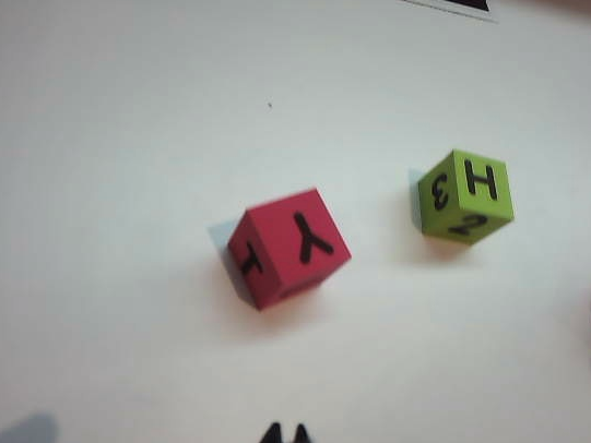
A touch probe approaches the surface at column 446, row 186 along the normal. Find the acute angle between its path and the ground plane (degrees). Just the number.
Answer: 1
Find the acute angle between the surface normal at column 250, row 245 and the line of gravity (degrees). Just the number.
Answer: 90
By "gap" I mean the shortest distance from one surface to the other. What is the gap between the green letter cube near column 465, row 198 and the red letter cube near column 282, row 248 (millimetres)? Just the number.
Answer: 104
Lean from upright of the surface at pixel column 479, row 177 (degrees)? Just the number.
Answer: 90
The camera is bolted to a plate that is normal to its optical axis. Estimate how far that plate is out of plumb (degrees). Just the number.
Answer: 57
